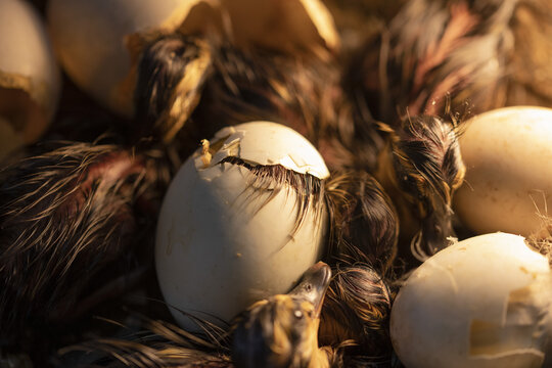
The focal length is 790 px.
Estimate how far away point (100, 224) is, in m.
0.229
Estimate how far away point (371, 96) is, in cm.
27.8
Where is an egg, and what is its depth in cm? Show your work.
Location: (239, 222)
Edges: (178, 322), (296, 134)
Span in pixels = √((296 - 178)² + (322 - 134)²) = 222 px
Physical span ≈ 6.1 cm
Depth = focal length · physical span / span in pixels = 790 · 6.1 / 222 = 21.7 cm
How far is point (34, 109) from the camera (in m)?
0.249
